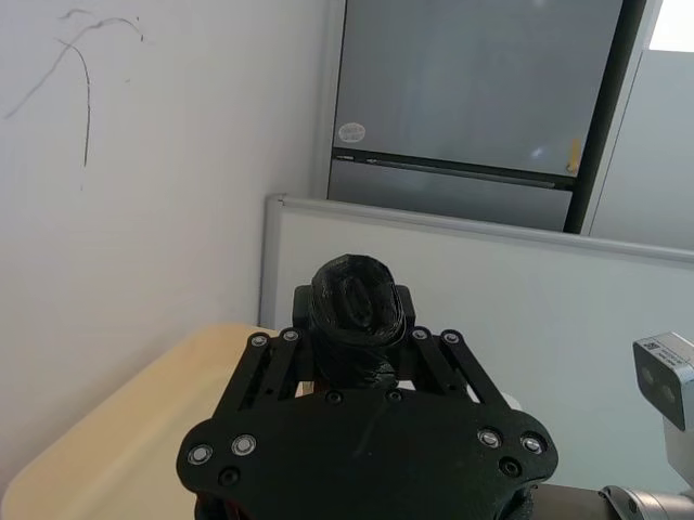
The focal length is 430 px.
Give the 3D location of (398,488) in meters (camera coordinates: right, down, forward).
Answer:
(0.013, 0.055, 0.104)

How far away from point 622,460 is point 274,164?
0.901 meters

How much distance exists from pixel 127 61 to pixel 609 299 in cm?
83.7

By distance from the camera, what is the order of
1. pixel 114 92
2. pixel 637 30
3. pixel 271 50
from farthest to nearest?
pixel 637 30
pixel 271 50
pixel 114 92

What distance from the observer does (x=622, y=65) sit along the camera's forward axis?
1.076 meters

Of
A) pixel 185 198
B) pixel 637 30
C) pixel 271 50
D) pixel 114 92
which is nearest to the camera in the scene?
pixel 114 92

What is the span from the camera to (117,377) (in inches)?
20.88

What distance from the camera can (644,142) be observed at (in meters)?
1.092

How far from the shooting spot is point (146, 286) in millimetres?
549

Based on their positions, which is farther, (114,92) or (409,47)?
(409,47)

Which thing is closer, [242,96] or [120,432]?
[120,432]

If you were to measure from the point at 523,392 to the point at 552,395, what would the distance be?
5.5 cm

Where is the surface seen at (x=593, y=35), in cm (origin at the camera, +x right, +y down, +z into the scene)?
(64.4, -59.0, 109.8)

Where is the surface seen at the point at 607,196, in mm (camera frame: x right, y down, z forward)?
(701, -175, 1134)

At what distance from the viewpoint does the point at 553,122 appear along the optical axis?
1154mm

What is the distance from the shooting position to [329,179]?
1.285m

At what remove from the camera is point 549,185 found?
1.179 metres

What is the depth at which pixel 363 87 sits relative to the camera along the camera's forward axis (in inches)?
47.95

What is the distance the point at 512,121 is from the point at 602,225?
0.374 metres

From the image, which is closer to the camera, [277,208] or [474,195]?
[277,208]

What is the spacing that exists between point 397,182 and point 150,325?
0.870 meters

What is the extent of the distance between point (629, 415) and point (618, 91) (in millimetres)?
800

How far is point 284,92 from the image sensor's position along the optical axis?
820 mm
